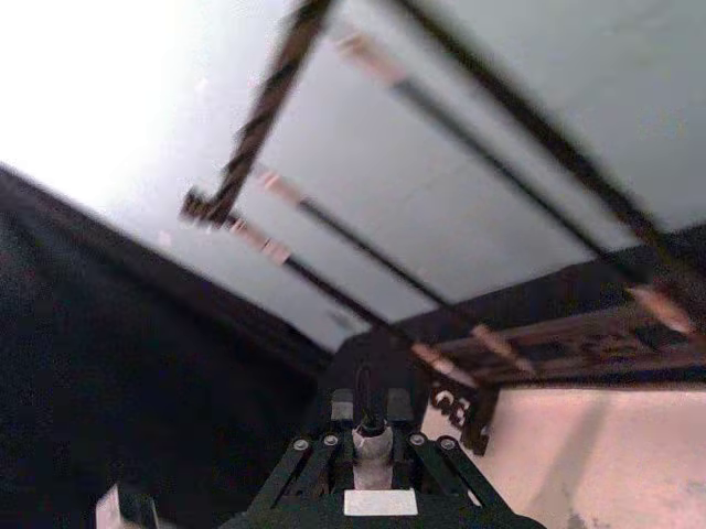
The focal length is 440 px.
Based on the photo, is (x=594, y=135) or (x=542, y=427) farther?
(x=542, y=427)

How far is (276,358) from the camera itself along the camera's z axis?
105.1 cm

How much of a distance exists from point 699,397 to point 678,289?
5.22 inches

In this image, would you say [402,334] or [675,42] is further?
[402,334]

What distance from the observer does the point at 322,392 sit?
35.23 inches

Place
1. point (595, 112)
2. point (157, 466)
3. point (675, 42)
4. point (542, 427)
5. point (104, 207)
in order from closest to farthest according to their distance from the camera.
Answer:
point (675, 42), point (595, 112), point (542, 427), point (157, 466), point (104, 207)

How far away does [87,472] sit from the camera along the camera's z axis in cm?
81.0

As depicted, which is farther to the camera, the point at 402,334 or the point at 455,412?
the point at 455,412

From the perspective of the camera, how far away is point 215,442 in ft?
3.050

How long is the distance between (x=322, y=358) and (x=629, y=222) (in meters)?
0.947

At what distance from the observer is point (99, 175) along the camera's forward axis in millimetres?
806

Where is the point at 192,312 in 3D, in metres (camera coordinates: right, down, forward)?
(-0.367, 0.110, 1.007)

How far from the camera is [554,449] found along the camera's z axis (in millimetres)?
359

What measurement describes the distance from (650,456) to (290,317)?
810mm

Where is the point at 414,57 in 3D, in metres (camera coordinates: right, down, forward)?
(0.052, -0.170, 0.354)

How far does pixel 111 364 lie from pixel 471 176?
82.2 cm

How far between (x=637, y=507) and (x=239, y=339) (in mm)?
876

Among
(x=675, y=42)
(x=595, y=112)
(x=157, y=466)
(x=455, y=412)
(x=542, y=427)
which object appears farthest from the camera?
(x=157, y=466)

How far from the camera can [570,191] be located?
15.72 inches

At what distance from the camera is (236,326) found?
102.0 centimetres

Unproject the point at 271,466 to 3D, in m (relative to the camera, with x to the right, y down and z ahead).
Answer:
(-0.176, 0.451, 0.965)

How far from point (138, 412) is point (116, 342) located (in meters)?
0.155

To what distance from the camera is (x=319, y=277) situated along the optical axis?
0.361 meters
